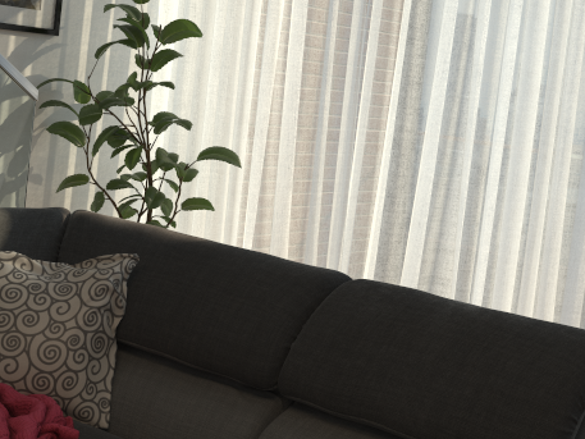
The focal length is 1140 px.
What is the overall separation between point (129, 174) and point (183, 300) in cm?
225

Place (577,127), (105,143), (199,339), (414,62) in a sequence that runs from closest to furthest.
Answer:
1. (199,339)
2. (577,127)
3. (414,62)
4. (105,143)

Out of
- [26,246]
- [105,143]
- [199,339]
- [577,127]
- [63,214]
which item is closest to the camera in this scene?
[199,339]

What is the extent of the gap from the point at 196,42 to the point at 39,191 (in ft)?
2.92

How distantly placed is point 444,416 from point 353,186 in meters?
2.27

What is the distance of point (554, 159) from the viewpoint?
3.75 metres

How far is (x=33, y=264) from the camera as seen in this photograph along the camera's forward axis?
269 centimetres

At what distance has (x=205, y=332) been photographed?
8.28 ft

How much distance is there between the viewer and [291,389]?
2346 mm

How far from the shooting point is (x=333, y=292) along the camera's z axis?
2458 millimetres

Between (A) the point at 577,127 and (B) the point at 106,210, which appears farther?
(B) the point at 106,210

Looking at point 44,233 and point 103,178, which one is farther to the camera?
point 103,178

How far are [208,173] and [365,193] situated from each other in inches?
31.9

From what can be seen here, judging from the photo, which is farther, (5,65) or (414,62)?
(414,62)

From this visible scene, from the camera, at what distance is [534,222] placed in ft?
12.5

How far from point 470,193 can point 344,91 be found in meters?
0.68

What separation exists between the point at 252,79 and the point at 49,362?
2346mm

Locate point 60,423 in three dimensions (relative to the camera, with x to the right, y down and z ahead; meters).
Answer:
(-0.46, 0.40, 2.35)

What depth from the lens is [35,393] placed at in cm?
255

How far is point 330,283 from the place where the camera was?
2513 mm

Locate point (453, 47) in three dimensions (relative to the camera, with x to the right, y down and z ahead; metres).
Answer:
(0.58, -0.62, 4.02)

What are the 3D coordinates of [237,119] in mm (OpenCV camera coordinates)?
(-223, -408, 4649)

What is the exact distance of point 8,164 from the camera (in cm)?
319
